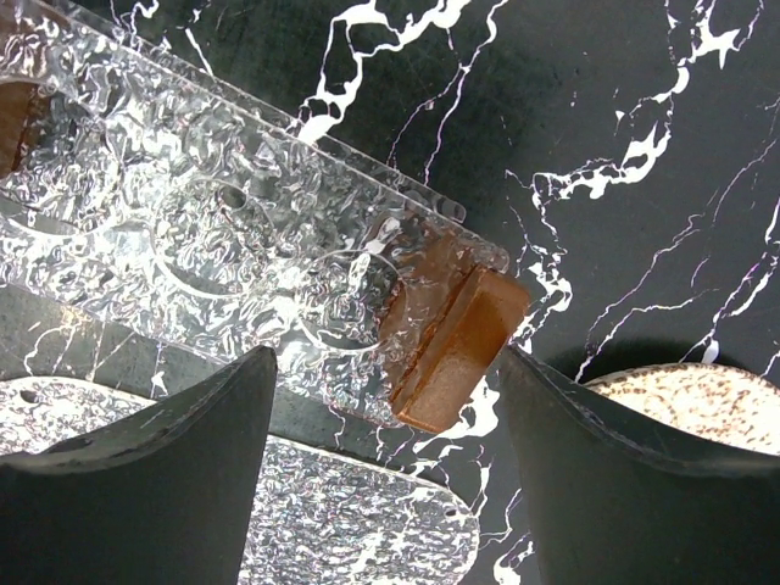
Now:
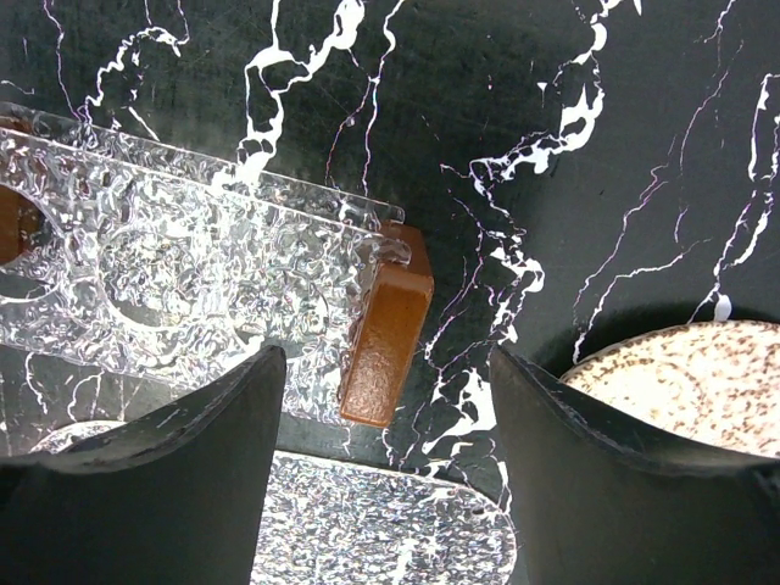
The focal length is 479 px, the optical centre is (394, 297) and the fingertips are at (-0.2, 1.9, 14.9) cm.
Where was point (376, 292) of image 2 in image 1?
[475, 298]
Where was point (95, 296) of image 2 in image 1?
[145, 246]
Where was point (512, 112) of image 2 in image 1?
[586, 134]
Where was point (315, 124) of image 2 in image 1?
[391, 99]
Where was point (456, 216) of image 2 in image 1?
[507, 224]
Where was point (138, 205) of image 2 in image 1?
[229, 152]
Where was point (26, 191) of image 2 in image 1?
[90, 107]
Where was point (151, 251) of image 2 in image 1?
[230, 208]
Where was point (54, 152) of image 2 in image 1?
[144, 70]
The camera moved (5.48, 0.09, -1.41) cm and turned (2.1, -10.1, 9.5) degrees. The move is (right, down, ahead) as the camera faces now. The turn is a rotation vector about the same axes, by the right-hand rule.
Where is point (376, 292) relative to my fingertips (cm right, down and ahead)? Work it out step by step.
In image 1: (475, 298)
Lens distortion: small
Corrected for the turn = (475, 298) rotated by (-2.1, 10.1, -9.5) degrees = (566, 295)
Disparity in x = 566 - 376 = 190 px
Pixels from centre = 566 - 394 = 172 px
Depth = (focal length · move right - pixels from centre · move ahead) / disparity = (479 · 5.48 - 172 · (-1.41)) / 190 = (2624.92 - (-242.52)) / 190 = 2867.44 / 190 = 15.1 cm
Right of the camera = (x - centre x) · depth / focal length = (376 - 394) · 15.1 / 479 = -0.6 cm
Down from the camera = (y - centre y) · depth / focal length = (292 - 297) · 15.1 / 479 = -0.2 cm
Offset = (right, down, depth) - fingertips = (-0.6, -0.2, 15.1) - (-0.2, 1.9, 14.9) = (-0.4, -2.1, 0.2) cm
If I closed now, would that point be between the fingertips? no
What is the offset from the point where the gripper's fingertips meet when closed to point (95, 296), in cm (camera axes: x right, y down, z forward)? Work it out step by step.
In image 1: (145, 246)
Lens distortion: small
Corrected for the turn = (145, 246) rotated by (-2.1, 10.1, -9.5) degrees = (241, 299)
Disparity in x = 241 - 95 = 146 px
Pixels from centre = 241 - 394 = -153 px
Depth = (focal length · move right - pixels from centre · move ahead) / disparity = (479 · 5.48 - (-153) · (-1.41)) / 146 = (2624.92 - 215.73) / 146 = 2409.19 / 146 = 16.5 cm
Right of the camera ≈ -10.5 cm
Down from the camera ≈ 0.0 cm
Offset = (right, down, depth) - fingertips = (-10.5, 0.0, 16.5) - (-0.2, 1.9, 14.9) = (-10.3, -1.9, 1.6) cm
If I closed now, would that point be between the fingertips? no
